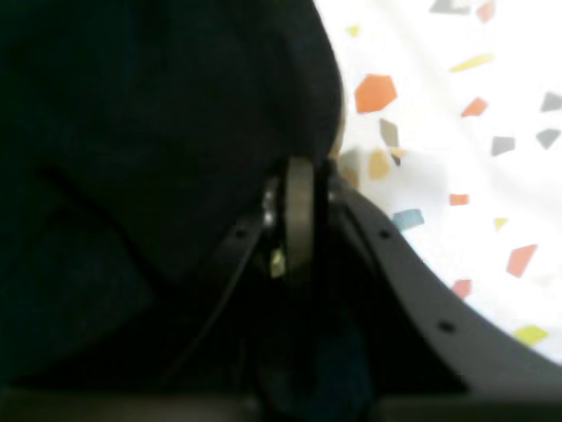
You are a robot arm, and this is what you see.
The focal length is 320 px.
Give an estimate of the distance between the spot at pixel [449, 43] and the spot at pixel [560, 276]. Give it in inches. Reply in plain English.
The direct distance between the spot at pixel [449, 43] and the spot at pixel [560, 276] works out to 3.7 in.

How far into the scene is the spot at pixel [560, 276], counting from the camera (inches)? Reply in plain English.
The distance from the camera to the spot at pixel [560, 276] comes out to 4.3 in.

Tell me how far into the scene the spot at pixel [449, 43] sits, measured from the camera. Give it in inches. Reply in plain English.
The estimated depth of the spot at pixel [449, 43] from the camera is 3.8 in.

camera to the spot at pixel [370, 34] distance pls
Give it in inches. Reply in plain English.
The distance from the camera to the spot at pixel [370, 34] comes out to 4.0 in.

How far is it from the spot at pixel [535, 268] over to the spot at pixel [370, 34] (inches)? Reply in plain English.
The estimated distance from the spot at pixel [370, 34] to the spot at pixel [535, 268] is 4.1 in.

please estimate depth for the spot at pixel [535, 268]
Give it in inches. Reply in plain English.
The spot at pixel [535, 268] has a depth from the camera of 4.4 in.

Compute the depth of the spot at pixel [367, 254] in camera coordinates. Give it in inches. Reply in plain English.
The spot at pixel [367, 254] has a depth from the camera of 3.0 in.

